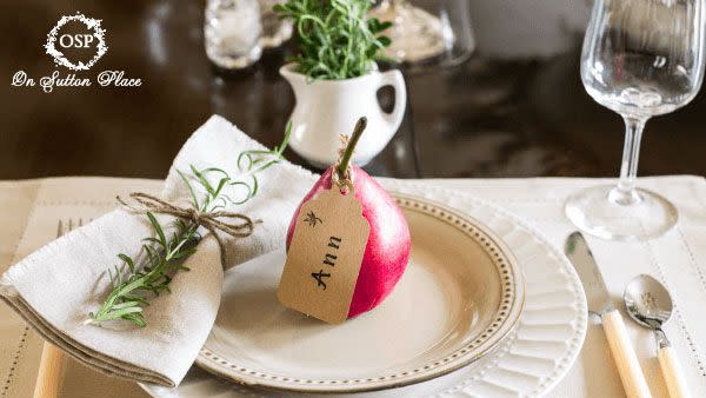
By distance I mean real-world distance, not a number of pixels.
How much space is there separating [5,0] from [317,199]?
102cm

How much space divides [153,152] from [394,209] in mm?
452

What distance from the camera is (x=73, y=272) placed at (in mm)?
705

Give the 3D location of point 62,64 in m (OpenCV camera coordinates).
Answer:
(-0.41, -0.19, 1.35)

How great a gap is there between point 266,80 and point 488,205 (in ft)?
1.65

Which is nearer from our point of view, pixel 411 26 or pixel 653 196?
pixel 653 196

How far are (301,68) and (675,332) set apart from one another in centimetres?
49

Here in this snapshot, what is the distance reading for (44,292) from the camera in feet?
2.23

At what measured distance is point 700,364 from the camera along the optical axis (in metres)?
0.78

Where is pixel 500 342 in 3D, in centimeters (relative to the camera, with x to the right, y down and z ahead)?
(11, 11, 70)

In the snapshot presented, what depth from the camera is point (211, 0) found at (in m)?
1.31

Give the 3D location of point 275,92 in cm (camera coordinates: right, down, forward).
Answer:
(-10, -14, 128)

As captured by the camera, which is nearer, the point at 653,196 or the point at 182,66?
the point at 653,196

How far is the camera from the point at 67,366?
750 millimetres

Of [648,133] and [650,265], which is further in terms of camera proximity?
[648,133]

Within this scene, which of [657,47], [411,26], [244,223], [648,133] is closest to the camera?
[244,223]

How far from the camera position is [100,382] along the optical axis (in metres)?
0.74

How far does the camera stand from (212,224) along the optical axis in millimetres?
781

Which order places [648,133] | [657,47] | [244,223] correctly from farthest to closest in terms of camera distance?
[648,133] → [657,47] → [244,223]

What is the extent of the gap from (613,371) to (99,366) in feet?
1.30

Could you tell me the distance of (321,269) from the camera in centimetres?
75

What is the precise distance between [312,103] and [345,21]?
0.10 m

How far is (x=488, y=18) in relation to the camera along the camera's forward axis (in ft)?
4.92
